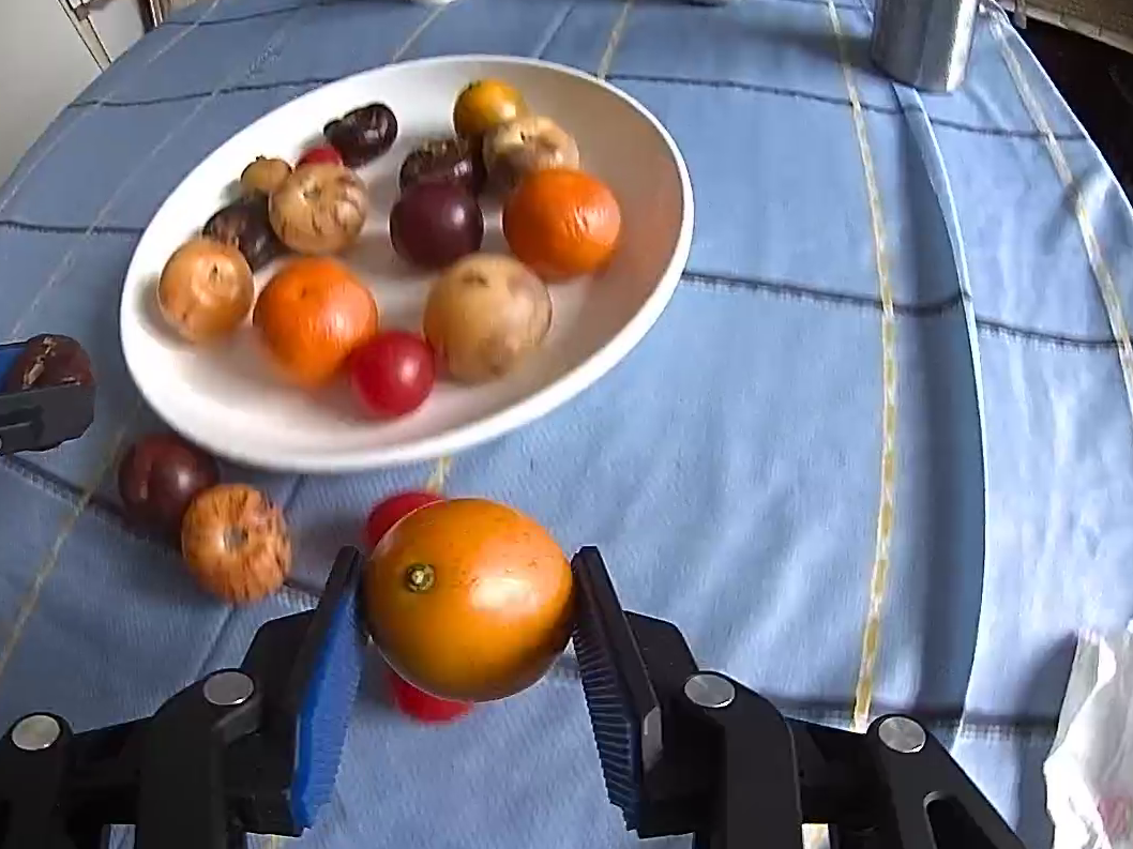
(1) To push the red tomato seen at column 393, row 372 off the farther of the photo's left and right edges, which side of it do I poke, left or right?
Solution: Left
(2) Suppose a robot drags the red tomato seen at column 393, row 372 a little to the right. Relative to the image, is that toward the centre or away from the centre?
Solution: Toward the centre
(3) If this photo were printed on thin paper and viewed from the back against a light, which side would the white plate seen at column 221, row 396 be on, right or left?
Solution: Right
